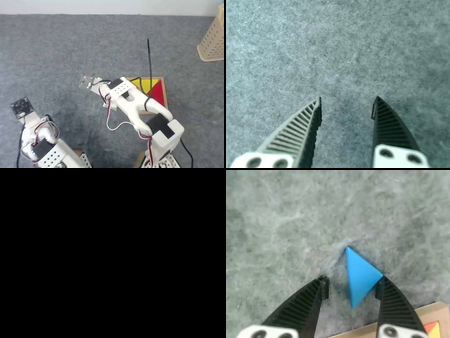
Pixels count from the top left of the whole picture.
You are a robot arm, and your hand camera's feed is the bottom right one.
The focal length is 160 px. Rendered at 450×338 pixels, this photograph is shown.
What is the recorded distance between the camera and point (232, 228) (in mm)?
101

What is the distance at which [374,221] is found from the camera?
108 millimetres

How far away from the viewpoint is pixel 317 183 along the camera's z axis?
3.82 inches

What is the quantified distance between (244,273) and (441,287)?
15.1 cm

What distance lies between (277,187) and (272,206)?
0.01 meters

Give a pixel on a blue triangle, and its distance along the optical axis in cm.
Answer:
(360,275), 11.5 cm

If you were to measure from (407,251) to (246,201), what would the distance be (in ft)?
0.37

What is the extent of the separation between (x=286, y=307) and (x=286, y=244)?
0.04 metres

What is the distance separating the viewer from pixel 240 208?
97mm

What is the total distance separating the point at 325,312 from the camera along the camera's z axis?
0.420 feet

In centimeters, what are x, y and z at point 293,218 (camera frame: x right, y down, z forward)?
(-2.7, -2.2, 10.2)

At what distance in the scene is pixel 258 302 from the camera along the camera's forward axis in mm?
119

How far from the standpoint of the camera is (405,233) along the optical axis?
0.367ft

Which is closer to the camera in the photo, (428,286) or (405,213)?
(405,213)

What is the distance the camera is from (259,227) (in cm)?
10.2

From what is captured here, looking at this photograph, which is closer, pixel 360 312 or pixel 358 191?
pixel 358 191

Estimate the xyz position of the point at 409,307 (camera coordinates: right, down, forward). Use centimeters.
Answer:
(4.1, 3.1, 9.0)

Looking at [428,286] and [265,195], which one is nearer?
[265,195]
